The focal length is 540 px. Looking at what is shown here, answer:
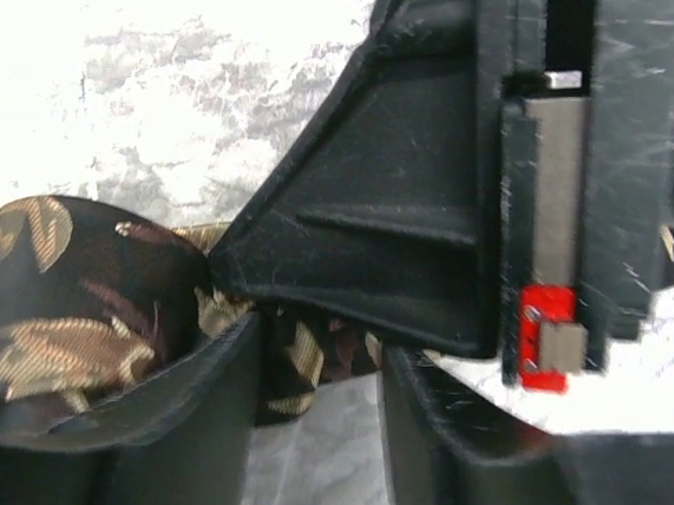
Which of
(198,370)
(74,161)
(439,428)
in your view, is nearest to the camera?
(439,428)

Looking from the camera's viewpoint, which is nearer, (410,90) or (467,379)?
(410,90)

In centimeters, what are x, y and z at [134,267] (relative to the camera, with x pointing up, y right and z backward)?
(-0.4, -4.6, -12.3)

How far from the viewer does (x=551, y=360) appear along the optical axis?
8.6 centimetres

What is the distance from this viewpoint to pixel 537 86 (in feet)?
0.277

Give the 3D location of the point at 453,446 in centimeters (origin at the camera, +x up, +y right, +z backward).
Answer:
(-2.4, 1.4, -6.5)

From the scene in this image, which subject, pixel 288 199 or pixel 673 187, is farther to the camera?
pixel 288 199

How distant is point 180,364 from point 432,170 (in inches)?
2.49

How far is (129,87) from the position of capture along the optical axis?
6.24 inches

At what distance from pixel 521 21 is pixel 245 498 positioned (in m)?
0.143

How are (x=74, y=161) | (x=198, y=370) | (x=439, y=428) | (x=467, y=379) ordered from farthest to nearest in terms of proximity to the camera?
(x=467, y=379)
(x=74, y=161)
(x=198, y=370)
(x=439, y=428)

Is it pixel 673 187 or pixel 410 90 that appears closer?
pixel 673 187

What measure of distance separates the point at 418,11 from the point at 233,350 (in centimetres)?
7.5

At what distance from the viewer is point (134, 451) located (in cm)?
6.0

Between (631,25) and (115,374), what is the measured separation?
10.6cm

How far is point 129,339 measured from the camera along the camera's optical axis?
0.374ft

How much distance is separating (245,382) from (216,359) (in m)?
0.019

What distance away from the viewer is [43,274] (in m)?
0.114

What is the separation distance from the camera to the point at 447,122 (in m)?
0.106

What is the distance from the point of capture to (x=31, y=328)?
10.8cm

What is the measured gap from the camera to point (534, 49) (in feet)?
0.271

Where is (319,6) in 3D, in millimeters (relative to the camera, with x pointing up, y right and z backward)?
(85, -6, -189)

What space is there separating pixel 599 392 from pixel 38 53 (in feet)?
0.773
